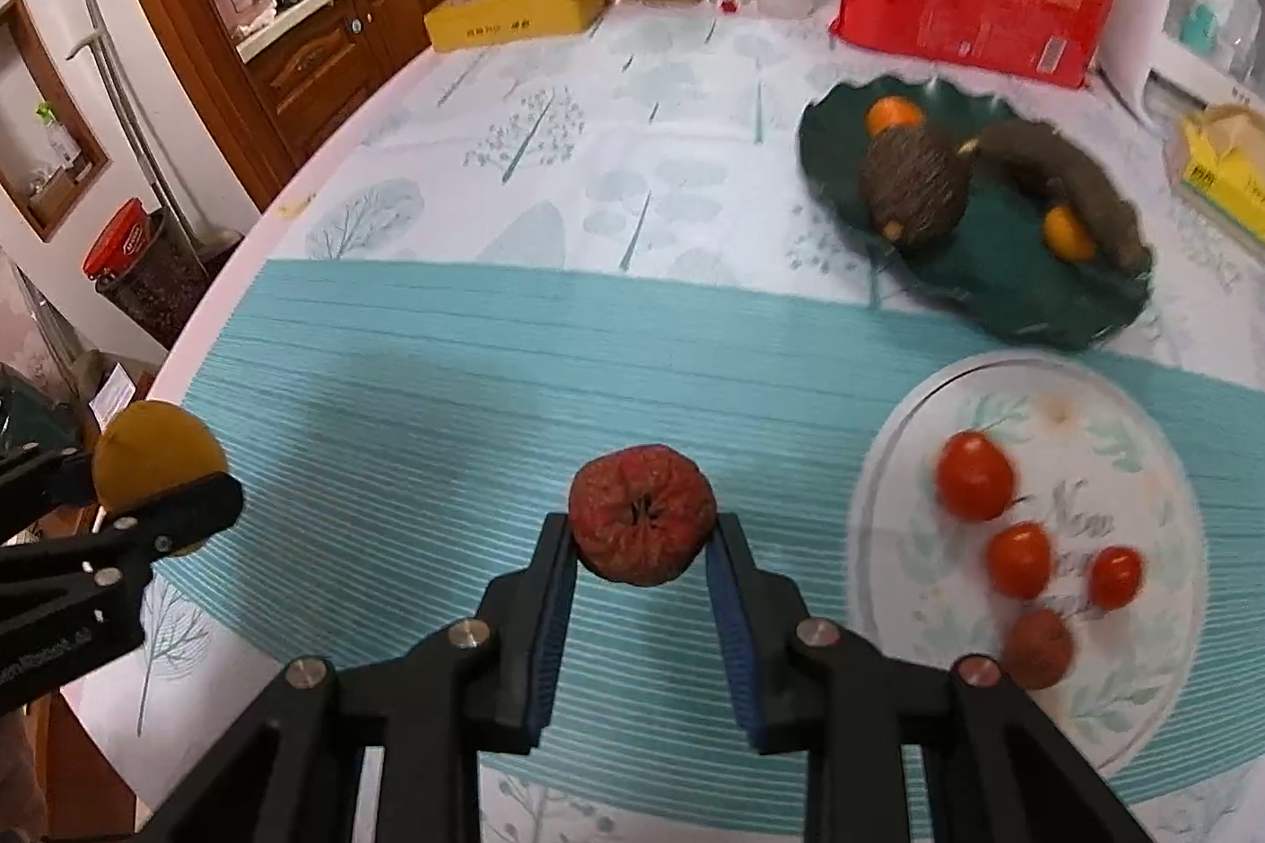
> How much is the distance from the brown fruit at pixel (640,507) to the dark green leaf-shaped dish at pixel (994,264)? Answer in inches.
10.1 in
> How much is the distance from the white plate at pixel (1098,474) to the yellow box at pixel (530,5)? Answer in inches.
23.5 in
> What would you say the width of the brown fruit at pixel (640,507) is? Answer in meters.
0.029 m
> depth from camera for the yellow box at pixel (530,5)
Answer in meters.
0.450 m
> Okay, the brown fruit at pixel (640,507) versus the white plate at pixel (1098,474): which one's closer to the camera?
the brown fruit
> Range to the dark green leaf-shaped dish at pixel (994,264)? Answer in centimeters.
24.8 cm
